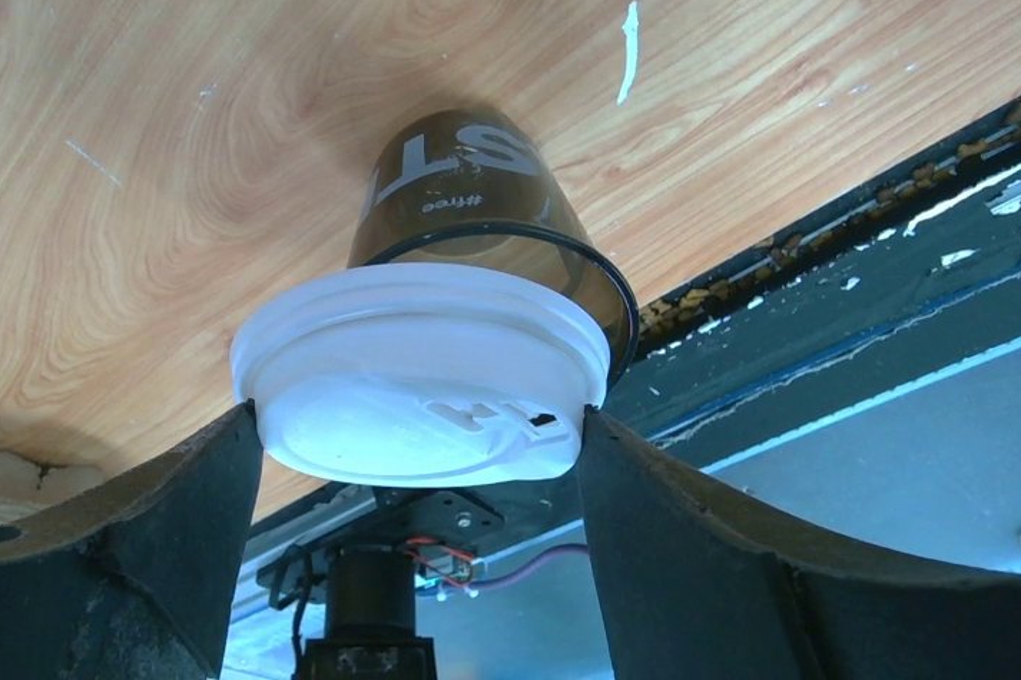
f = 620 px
**Verify: width of the white lid @ (404, 361) > 50 mm? (yes/no)**
yes

